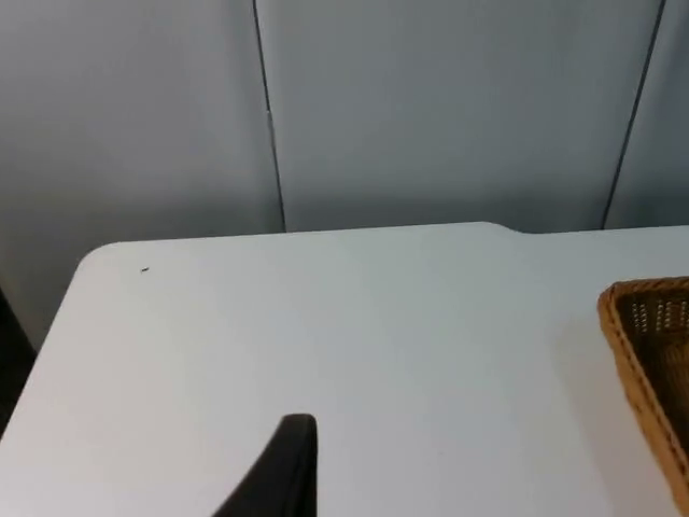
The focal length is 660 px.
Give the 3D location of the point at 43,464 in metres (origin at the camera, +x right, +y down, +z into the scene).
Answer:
(-0.251, 0.160, 0.549)

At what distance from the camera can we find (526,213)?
0.826 m

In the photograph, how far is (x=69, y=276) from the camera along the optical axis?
0.879 meters

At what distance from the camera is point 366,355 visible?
24.53 inches

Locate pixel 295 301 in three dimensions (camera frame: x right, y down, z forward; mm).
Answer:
(-55, 32, 681)

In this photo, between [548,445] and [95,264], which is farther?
[95,264]

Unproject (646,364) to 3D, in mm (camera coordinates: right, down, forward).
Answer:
(264, 84, 590)

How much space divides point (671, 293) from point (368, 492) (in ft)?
1.042

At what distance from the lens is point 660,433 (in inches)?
18.29

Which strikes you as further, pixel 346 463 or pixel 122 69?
pixel 122 69

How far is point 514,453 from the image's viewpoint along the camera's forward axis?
54.1 centimetres

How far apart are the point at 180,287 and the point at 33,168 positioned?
0.775 ft

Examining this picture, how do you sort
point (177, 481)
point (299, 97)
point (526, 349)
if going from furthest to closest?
point (299, 97), point (526, 349), point (177, 481)

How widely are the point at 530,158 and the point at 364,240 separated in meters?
0.217

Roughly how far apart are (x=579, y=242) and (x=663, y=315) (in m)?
0.147

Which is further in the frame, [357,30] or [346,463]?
[357,30]

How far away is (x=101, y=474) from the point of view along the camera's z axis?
53.9 centimetres

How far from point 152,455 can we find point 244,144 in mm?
360

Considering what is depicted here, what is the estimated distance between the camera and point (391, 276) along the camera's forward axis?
2.311 ft

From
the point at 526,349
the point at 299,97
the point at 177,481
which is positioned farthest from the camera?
the point at 299,97

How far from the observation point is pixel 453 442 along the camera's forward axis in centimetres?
55.0

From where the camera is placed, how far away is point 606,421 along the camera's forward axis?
55.6cm

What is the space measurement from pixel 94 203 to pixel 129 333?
221 millimetres
